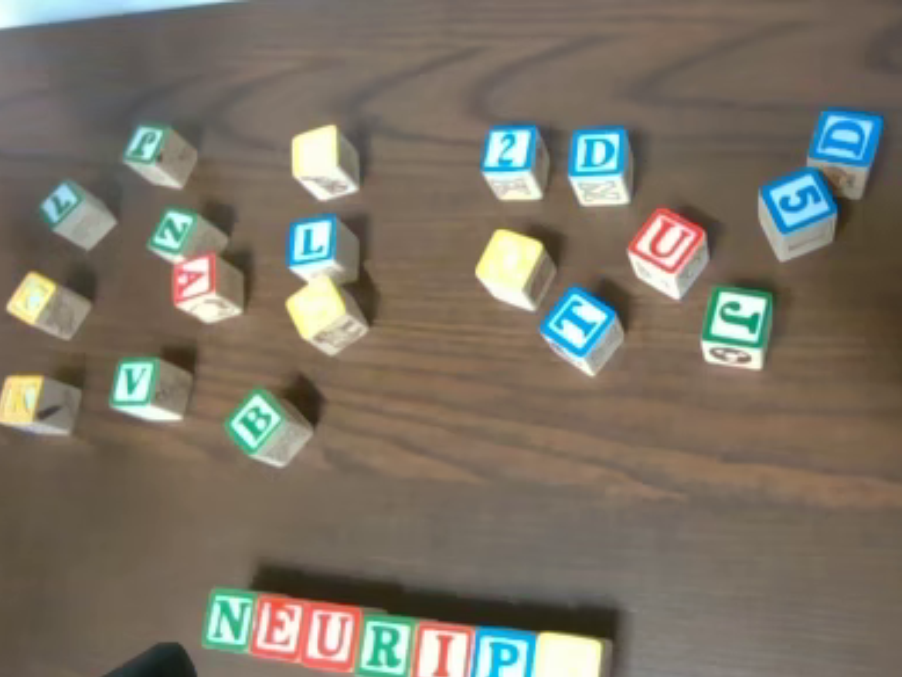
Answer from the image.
**Question:** How should the light-wood cube at 45,302 be displaced, using the camera's left/right, up/down and forward/back directions, so that it sits where the yellow-faced cube at 513,270 is? Answer in metres. Count right and down and forward as positive.
**Answer:** [+0.311, -0.004, -0.083]

**Question:** Is the yellow-faced cube at 513,270 too wide for a 0.05 meters grip? Write 1 for yes and 0 for no.
**Answer:** 0

